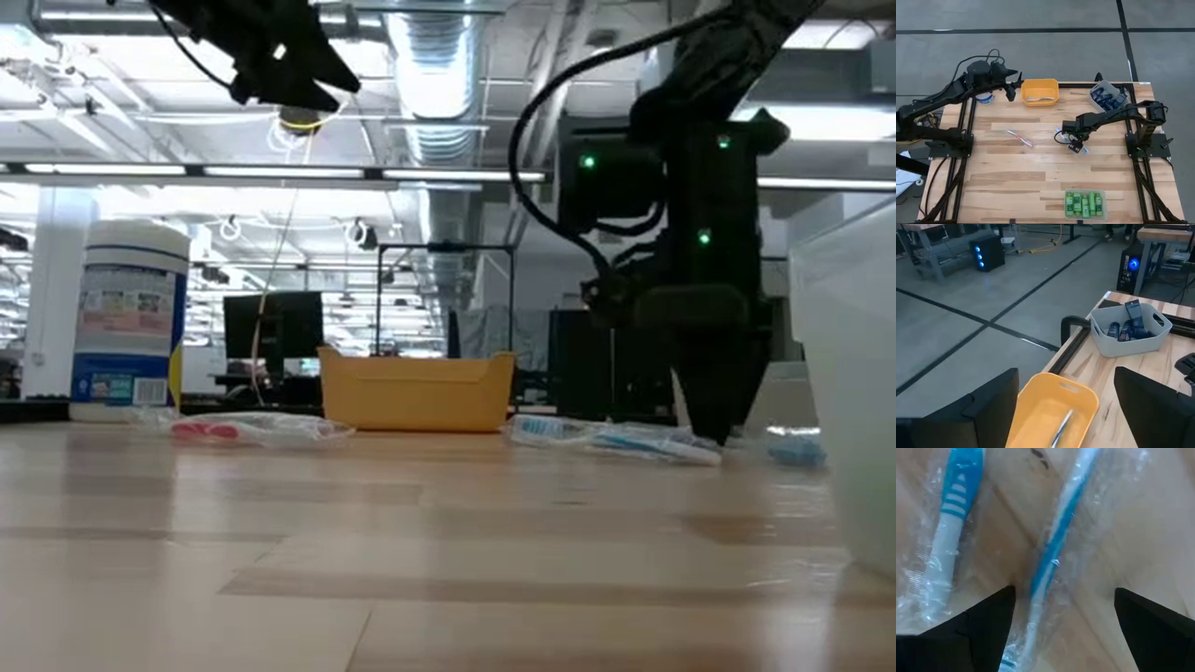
how far ahead of the gripper tips is the toothbrush at (1061,426) along its axis
(in mm)
229

Gripper vs the toothbrush at (1061,426) in the camera picture: move up or move down to point straight at it?
down

